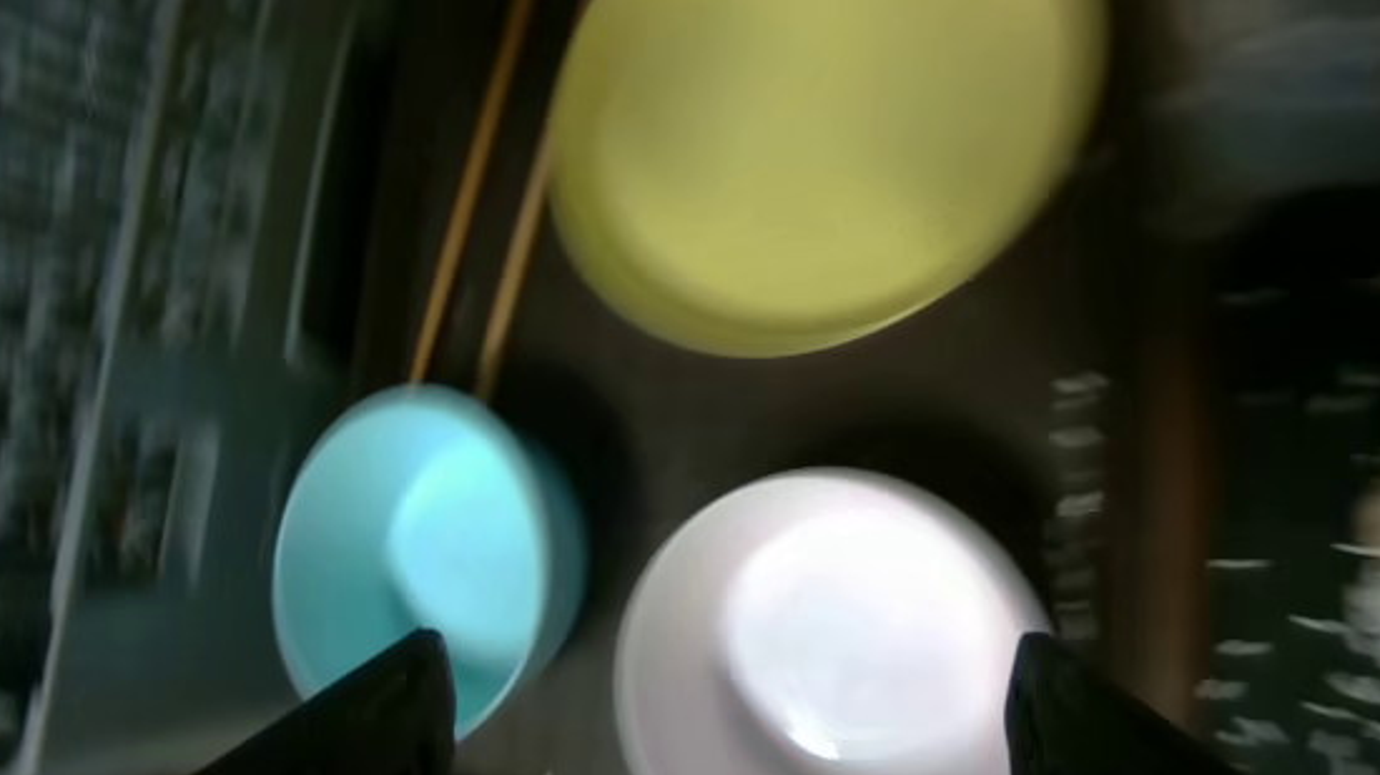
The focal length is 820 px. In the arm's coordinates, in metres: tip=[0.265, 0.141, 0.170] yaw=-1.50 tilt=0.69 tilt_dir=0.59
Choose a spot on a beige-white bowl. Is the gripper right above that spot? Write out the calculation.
Beige-white bowl: pixel (831, 660)
Where the gripper would land: (934, 597)
Offset right in the picture ≈ -0.034 m
Offset up in the picture ≈ -0.022 m
Picture right, in the arm's axes = (cos(yaw), sin(yaw)) = (cos(-1.50), sin(-1.50)) = (0.071, -0.997)
Picture up, in the arm's axes = (-sin(yaw), cos(yaw)) = (0.997, 0.071)
Move = offset right × picture right + offset up × picture up = -0.034 × (0.071, -0.997) + (-0.022) × (0.997, 0.071) = (-0.024, 0.032) m
New position = tip + move = (0.265, 0.141) + (-0.024, 0.032) = (0.241, 0.173) m
Length of the move = √((-0.024)² + 0.032²) = 0.040 m
Lined up (within 0.02 m)? 0.040 ≥ 0.02, so no
